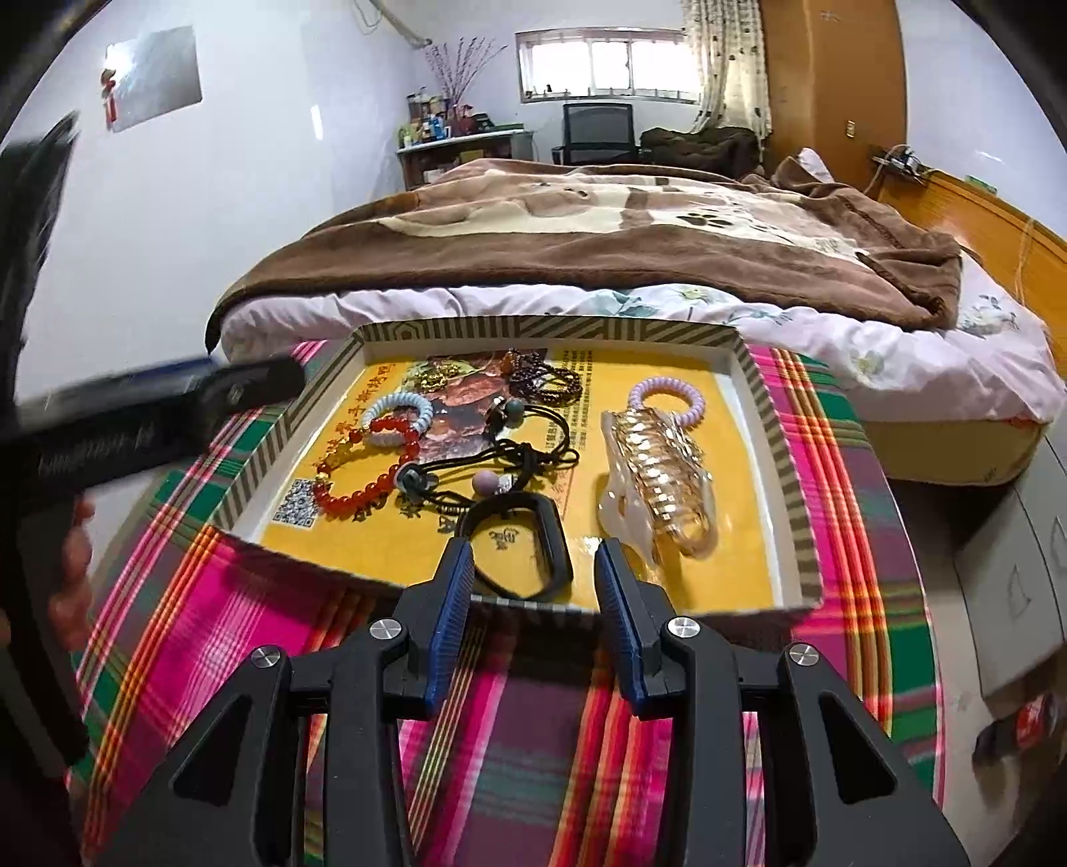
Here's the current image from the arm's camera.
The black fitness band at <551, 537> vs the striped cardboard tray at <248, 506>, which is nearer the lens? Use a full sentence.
Of the black fitness band at <551, 537> and the striped cardboard tray at <248, 506>, the one in front from the camera's view is the black fitness band.
